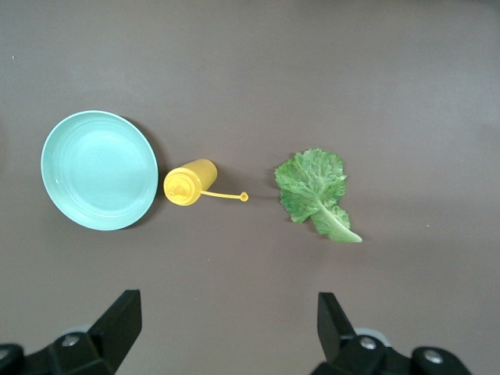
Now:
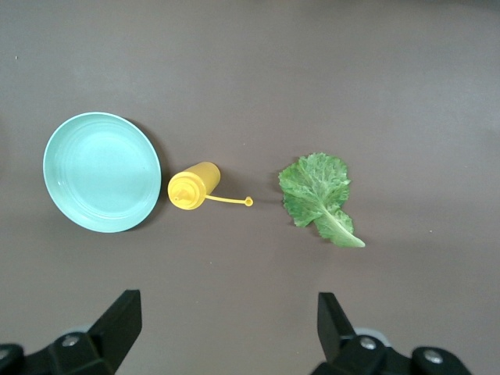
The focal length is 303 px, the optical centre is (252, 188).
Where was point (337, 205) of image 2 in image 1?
[334, 201]
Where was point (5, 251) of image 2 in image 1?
[4, 250]
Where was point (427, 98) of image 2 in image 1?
[422, 93]
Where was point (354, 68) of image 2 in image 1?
[349, 64]
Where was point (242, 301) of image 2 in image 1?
[240, 298]
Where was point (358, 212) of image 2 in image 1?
[354, 207]
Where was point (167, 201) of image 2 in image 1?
[164, 198]
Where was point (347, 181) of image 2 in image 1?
[343, 177]
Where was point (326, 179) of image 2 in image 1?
[322, 174]
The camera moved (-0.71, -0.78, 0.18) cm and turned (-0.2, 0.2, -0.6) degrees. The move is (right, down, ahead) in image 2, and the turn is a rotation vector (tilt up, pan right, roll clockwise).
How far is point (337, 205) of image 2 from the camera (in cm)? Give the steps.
In image 1: (334, 201)
Lens distortion: small
Without the rotation = (334, 201) rotated by (0.2, -0.2, 0.6) degrees = (333, 201)
Disparity in x = 333 - 337 = -4 px, too small to triangulate
Depth by eye ~ 50.0 cm
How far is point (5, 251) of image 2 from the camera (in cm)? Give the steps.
In image 1: (4, 250)
Lens distortion: small
Without the rotation = (4, 250) rotated by (0.2, -0.2, 0.6) degrees = (2, 246)
Disparity in y = 246 - 251 = -5 px, too small to triangulate
Depth by eye ~ 55.7 cm
